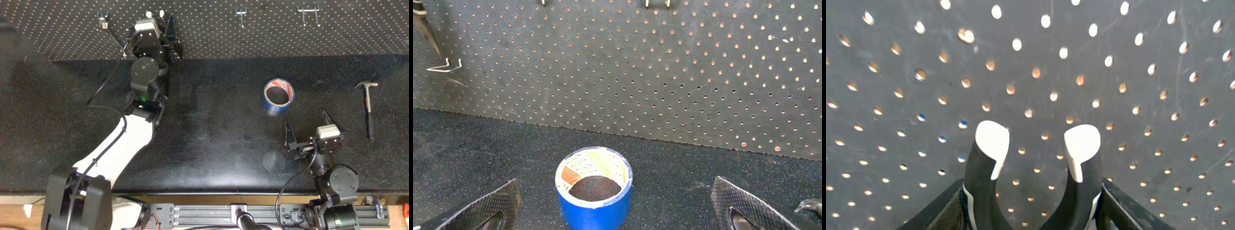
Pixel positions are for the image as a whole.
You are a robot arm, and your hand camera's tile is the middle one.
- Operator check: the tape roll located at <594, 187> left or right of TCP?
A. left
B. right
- A. left
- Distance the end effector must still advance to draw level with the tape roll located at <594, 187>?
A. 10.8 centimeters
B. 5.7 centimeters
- A. 10.8 centimeters
